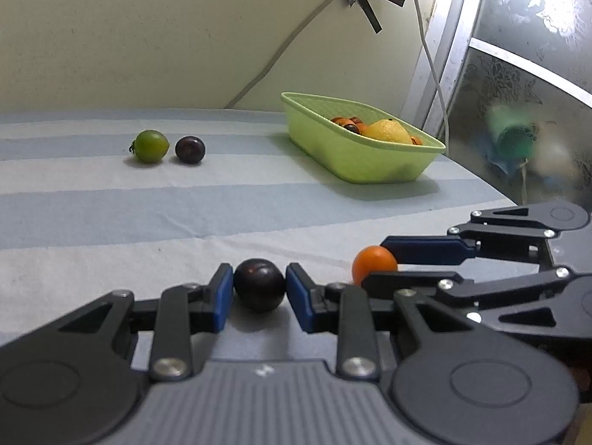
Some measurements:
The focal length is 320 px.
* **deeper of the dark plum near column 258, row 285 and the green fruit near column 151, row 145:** the green fruit
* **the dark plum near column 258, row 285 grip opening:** 2.4 cm
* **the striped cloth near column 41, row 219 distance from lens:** 17.5 cm
